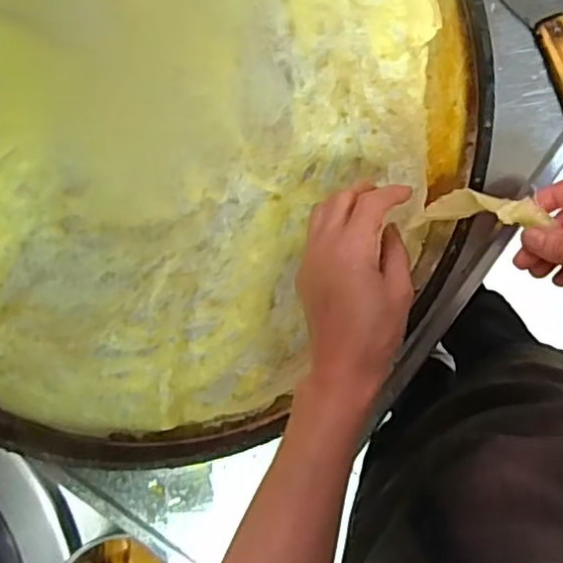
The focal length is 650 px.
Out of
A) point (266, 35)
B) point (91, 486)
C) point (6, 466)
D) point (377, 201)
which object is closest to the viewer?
point (377, 201)

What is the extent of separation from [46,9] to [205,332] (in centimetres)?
28.3

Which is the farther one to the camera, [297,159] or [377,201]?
[297,159]

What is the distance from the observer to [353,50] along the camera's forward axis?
458mm

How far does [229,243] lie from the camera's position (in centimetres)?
49.8

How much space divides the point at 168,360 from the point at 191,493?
124 millimetres

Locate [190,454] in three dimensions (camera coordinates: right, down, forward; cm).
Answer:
(-6.4, 12.3, 50.9)

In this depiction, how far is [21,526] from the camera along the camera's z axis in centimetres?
78.5

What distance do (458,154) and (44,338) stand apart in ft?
1.137

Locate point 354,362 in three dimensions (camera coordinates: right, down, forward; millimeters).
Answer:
(44, 45, 383)

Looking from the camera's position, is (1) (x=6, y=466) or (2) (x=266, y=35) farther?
(1) (x=6, y=466)

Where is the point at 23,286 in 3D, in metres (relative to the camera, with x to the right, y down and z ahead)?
(-0.196, 0.000, 0.528)

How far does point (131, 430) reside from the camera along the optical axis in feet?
1.746

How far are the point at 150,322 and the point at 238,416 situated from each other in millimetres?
99

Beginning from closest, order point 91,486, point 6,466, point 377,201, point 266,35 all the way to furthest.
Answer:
point 377,201 → point 266,35 → point 91,486 → point 6,466

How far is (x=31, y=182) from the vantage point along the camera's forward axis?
520 millimetres

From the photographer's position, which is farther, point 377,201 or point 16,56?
point 16,56

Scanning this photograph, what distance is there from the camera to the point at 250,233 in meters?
0.494

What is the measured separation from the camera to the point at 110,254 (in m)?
0.512

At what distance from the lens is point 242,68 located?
1.574 ft

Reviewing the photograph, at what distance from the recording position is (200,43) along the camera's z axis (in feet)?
1.622

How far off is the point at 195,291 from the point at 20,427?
0.550ft

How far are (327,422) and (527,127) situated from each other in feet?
0.921
